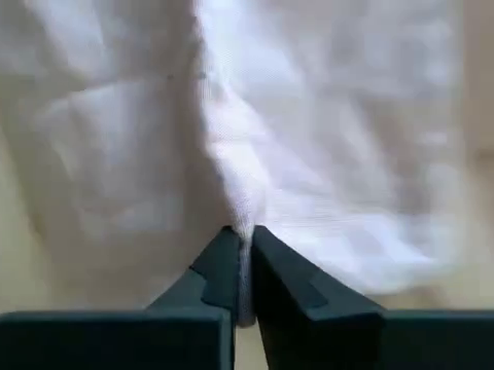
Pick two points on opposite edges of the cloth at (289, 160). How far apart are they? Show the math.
Real size ~ 20.0 cm
Opposite edges: (18, 160), (448, 160)
Apparent size = 448 - 18 = 430 px
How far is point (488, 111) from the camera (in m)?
0.15
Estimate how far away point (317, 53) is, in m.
0.15
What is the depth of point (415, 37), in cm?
14.4
